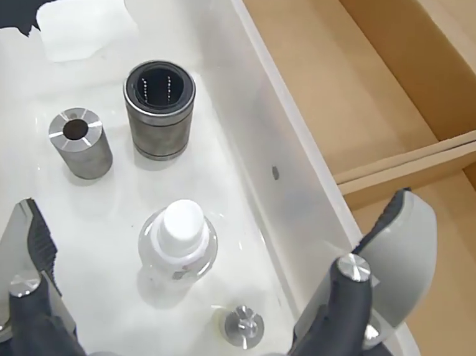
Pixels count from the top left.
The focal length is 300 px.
Input: How wide must the gripper open to fit around the small metal fitting?
Output: ~3.2 cm
Input: Give me the width of the grey metal cylinder, please.
Output: ~3.7 cm
Input: What's larger, the grey metal cylinder or the dark linear bearing?
Output: the dark linear bearing
Input: Width across the dark linear bearing, please.
Output: ~4.6 cm
Input: Which one is farther, camera-wise: the small white-capped bottle or the small metal fitting?
Output: the small metal fitting
